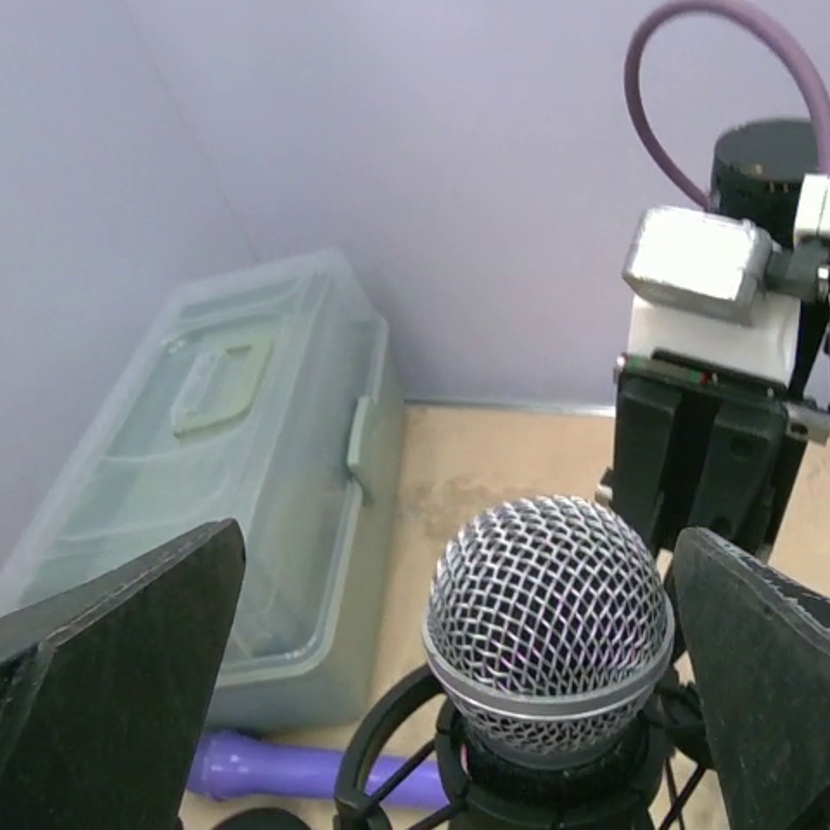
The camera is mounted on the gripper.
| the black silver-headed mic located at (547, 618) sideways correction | right by 1.7 centimeters |
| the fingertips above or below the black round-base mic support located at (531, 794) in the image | above |
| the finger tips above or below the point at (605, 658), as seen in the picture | above |
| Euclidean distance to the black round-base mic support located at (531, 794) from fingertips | 5.7 centimeters |
